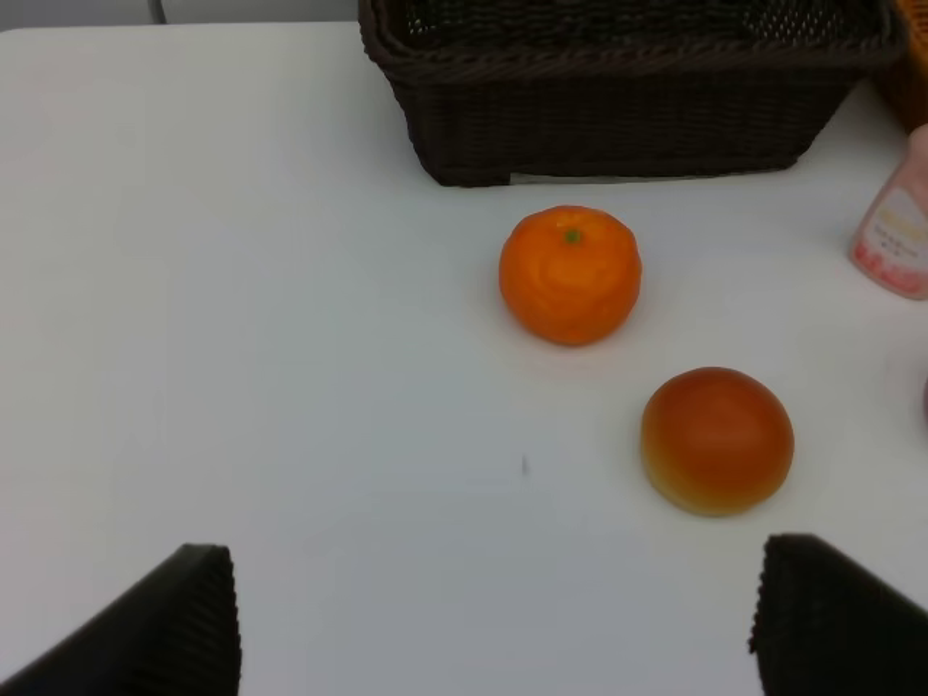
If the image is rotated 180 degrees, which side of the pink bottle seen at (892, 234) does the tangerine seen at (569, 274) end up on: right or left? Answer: Right
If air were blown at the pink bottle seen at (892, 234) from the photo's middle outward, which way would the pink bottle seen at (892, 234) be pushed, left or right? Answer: Right
